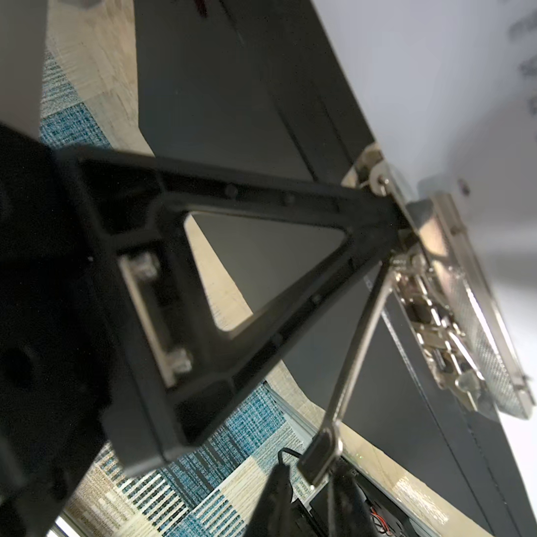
Which way should you move, and how far in each direction, so you point directly at the metal clip at <456, 318>? Give it in centimetres. Use a full sentence.
Answer: In the plane at right angles to the fingers, the tool must move to align with the metal clip at <456, 318> by 4.7 centimeters right and 3.4 centimeters up.
What is the remaining forward travel for the fingers to reach the metal clip at <456, 318>? Give it in centimetres. Use a full sentence.
Answer: The gripper's remaining advance to be level with the metal clip at <456, 318> is 2.8 centimeters.
